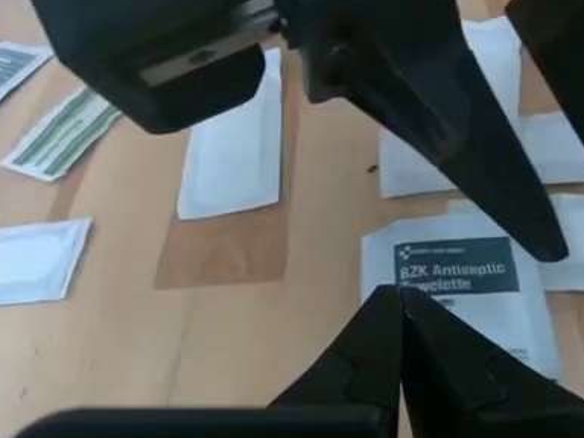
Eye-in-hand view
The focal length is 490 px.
What distance separates the point at (254, 241) from the camera? 175 mm
What depth would a depth sensor at the camera report for the point at (181, 203)? 194 mm
Is the point at (557, 40) nearer to the point the photo was taken from than the point at (458, 291)? yes
Compare the depth of the point at (469, 5) and the point at (411, 76); which is closer to the camera? the point at (411, 76)
